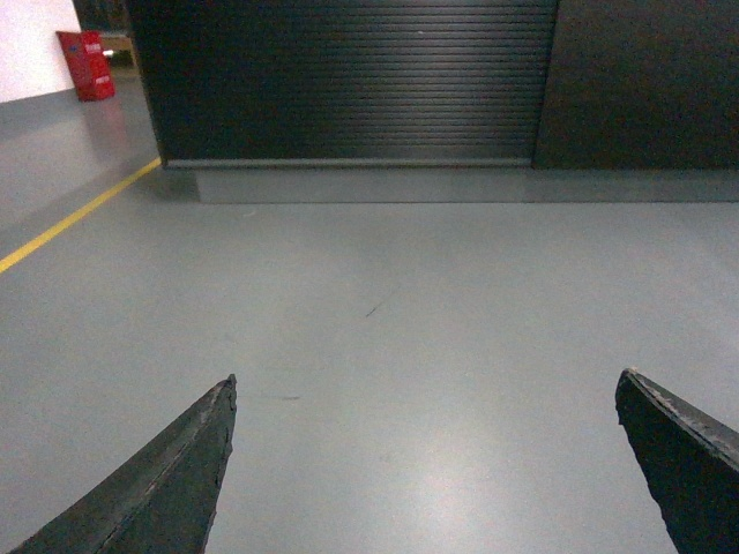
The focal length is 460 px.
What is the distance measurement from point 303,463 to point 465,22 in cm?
132.4

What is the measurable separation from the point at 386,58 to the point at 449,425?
1160 mm

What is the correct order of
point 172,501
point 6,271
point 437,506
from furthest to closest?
point 6,271 → point 437,506 → point 172,501

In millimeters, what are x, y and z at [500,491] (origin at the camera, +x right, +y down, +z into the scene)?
(193, 326, 733)

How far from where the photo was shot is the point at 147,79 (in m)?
1.493

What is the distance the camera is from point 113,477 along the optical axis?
2.79 inches

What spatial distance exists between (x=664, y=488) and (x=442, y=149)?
1602 mm

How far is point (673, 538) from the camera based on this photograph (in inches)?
3.30

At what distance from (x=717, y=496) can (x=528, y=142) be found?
164.8 cm

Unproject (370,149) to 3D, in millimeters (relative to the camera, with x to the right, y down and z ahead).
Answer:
(-30, -475, 1604)

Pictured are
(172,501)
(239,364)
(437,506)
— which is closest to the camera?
(172,501)

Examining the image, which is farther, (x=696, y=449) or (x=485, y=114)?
(x=485, y=114)

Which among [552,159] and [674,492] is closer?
[674,492]

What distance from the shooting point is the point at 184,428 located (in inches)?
3.25

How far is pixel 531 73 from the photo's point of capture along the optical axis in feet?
4.792

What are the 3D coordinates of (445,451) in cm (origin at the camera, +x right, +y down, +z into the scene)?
(11.4, 28.6, 79.6)

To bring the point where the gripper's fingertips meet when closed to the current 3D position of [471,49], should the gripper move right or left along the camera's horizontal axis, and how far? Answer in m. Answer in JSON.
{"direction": "right", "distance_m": 0.280}

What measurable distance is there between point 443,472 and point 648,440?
2.408 feet

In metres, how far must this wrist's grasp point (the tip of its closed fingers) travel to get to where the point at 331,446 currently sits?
0.755

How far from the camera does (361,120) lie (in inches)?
61.28

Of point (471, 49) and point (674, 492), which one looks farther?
point (471, 49)

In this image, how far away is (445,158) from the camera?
1.608 m

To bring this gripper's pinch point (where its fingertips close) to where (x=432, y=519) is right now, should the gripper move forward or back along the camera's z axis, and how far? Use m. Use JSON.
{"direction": "forward", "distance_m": 0.592}

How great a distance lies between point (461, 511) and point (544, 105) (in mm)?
1284

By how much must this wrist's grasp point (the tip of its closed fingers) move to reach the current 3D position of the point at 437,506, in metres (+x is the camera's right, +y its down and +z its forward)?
(0.081, 0.318, 0.612)

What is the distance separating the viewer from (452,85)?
1490mm

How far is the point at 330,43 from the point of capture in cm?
144.1
